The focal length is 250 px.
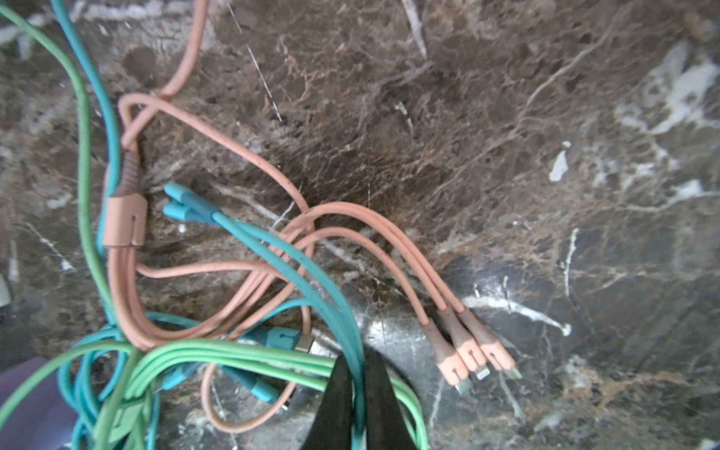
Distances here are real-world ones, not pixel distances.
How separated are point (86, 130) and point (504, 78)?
0.587 ft

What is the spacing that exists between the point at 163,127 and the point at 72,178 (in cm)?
5.8

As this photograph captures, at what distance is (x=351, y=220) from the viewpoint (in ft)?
0.370

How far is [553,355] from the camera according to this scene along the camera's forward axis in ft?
0.376

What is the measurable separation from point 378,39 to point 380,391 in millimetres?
117

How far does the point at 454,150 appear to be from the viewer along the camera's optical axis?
4.12 inches

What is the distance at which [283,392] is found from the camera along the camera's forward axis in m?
0.126

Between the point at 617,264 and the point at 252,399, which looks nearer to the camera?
the point at 617,264

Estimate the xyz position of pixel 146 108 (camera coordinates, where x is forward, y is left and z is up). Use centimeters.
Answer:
(10.5, 8.9, 4.4)

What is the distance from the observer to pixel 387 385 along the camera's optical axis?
0.244 feet

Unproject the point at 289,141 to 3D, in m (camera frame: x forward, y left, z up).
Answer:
(0.111, 0.031, 0.033)

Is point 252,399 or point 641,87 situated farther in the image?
point 252,399

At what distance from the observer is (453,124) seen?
0.103 meters

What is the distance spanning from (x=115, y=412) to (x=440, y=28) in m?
0.206

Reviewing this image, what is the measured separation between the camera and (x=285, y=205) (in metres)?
0.116

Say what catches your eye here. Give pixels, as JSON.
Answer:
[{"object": "teal cable", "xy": [241, 230]}]

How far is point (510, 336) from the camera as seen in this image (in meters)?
0.115
